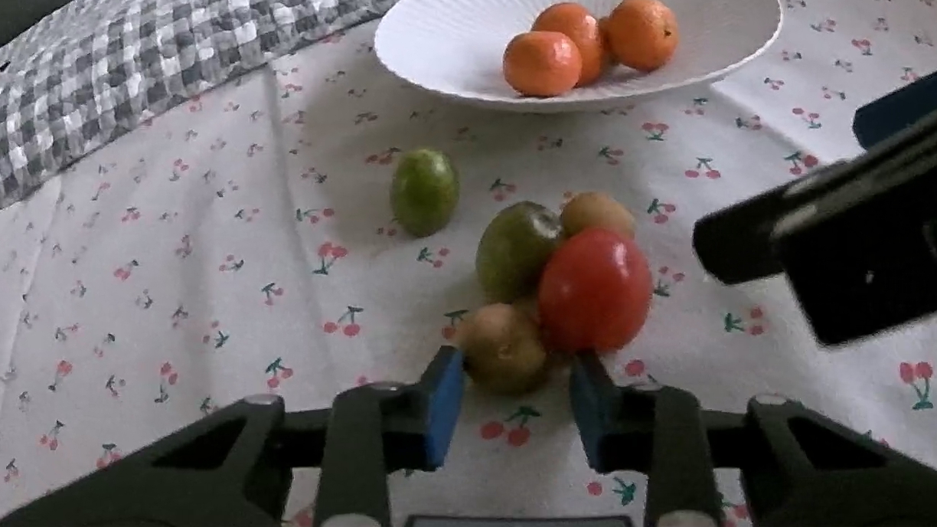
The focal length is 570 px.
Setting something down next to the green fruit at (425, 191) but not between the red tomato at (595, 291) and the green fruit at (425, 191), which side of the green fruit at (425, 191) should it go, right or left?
left
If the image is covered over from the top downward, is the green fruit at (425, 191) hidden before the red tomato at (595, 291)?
yes
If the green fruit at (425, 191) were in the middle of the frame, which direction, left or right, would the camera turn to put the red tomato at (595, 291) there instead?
right
